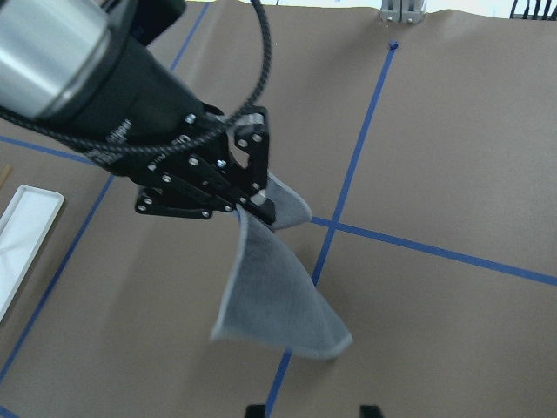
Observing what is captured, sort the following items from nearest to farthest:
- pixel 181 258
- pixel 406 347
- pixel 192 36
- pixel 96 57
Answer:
pixel 96 57
pixel 406 347
pixel 181 258
pixel 192 36

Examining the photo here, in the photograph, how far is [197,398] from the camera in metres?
0.513

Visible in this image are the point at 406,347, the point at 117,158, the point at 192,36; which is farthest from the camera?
the point at 192,36

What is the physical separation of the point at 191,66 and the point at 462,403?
685 millimetres

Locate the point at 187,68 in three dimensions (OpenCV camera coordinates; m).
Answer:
(-0.174, -0.264, 0.762)

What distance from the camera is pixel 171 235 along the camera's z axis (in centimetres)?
62.1

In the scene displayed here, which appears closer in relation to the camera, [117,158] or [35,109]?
[35,109]

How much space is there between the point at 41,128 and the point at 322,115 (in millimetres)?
485

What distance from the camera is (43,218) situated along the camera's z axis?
0.697 meters

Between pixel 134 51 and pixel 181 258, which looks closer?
pixel 134 51

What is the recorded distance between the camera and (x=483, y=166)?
541 millimetres

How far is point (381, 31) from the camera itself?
678 mm

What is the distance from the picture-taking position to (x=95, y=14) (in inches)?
7.82

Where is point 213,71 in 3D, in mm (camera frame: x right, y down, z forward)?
(-121, -250, 740)

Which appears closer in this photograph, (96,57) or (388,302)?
(96,57)

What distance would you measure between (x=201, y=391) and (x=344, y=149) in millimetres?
389

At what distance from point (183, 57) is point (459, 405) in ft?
2.363

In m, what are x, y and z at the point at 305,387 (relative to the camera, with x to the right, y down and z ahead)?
(0.031, 0.217, 0.486)

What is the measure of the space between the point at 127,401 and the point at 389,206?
438mm

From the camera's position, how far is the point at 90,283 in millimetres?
624

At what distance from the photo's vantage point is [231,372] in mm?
515

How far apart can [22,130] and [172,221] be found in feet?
1.423

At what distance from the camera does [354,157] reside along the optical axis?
59.6 centimetres
